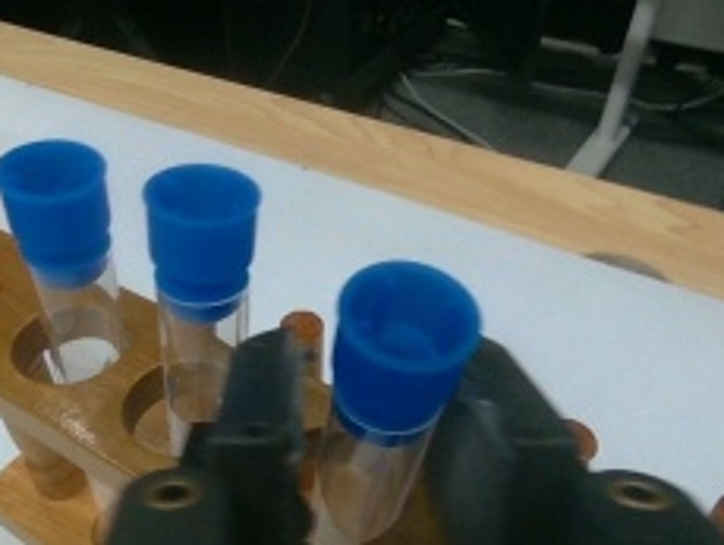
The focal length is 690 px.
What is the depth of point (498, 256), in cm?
28.4
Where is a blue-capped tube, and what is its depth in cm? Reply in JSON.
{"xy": [199, 196], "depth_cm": 9.7}
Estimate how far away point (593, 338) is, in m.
0.249
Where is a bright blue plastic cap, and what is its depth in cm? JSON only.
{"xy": [48, 174], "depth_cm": 10.4}
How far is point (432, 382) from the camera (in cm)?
6.3
